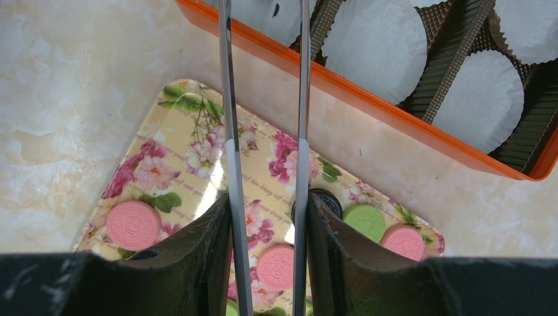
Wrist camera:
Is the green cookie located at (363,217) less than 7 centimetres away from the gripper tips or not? nope
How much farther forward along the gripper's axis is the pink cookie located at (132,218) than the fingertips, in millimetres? 38 millimetres
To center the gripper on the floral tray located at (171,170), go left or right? left
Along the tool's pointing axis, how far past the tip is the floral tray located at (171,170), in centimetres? 7.2 centimetres
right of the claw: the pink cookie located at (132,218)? nope
